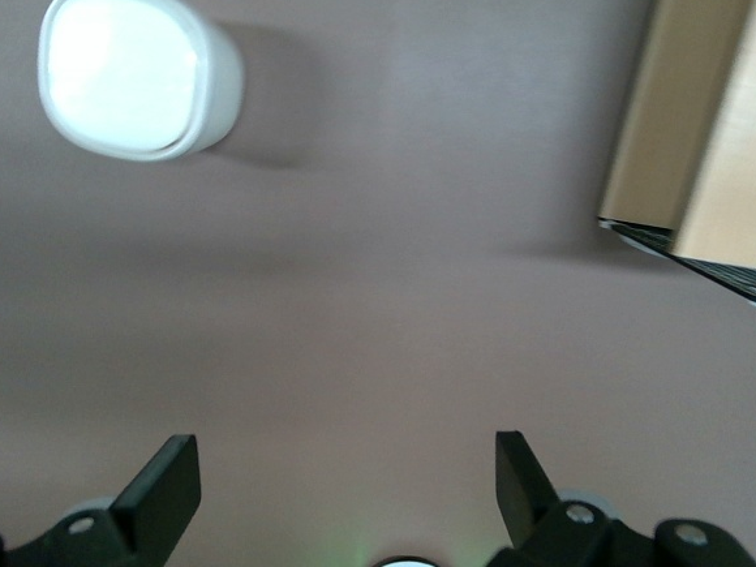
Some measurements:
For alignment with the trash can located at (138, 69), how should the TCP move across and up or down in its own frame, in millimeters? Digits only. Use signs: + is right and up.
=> (-182, +166)
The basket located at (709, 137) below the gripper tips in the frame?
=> no
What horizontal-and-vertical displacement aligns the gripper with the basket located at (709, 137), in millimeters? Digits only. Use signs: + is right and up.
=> (+261, +114)
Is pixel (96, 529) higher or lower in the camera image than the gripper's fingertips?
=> lower
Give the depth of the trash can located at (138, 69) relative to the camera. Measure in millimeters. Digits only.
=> 386
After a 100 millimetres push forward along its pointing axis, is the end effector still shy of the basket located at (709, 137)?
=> yes
